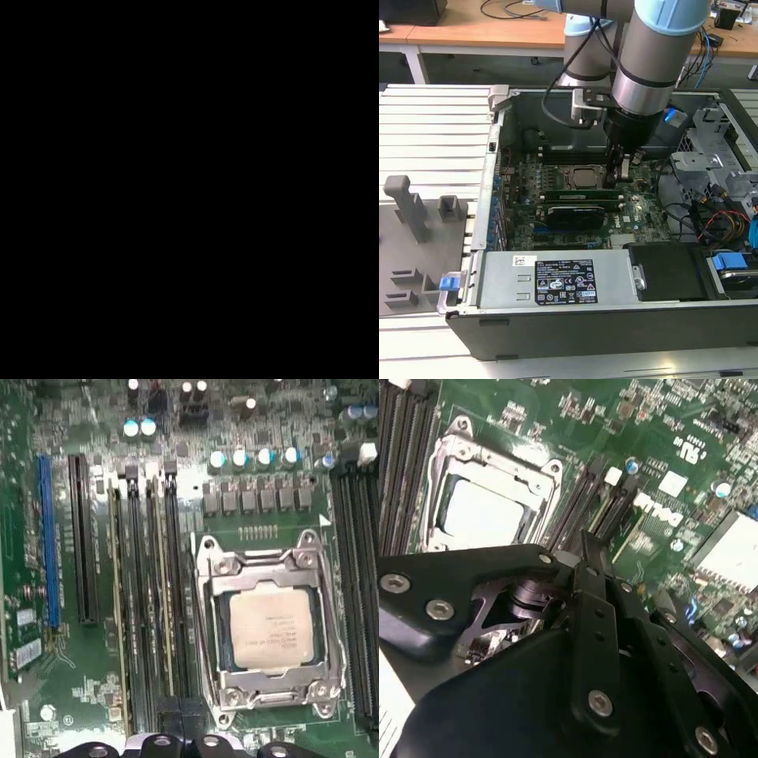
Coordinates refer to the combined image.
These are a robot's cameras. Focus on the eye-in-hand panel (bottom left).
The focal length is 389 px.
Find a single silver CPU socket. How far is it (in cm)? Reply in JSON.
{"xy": [268, 631], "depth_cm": 20.4}
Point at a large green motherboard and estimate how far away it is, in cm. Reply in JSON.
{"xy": [87, 688], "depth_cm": 20.7}
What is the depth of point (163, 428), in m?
0.216
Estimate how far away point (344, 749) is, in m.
0.208
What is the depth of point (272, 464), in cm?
21.7
